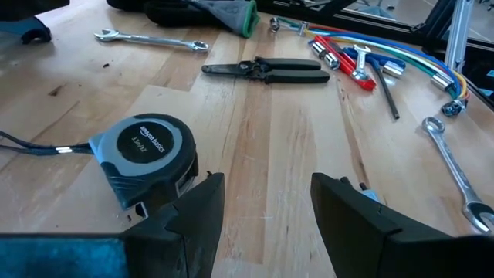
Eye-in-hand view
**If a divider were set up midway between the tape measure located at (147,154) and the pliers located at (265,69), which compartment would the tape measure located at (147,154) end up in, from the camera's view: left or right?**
left

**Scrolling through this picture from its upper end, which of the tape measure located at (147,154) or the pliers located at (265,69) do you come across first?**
the pliers

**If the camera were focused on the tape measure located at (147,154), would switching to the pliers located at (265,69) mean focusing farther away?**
yes

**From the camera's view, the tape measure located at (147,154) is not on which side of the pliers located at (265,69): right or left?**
right

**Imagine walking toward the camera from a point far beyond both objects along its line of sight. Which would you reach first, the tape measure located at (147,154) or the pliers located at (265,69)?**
the pliers

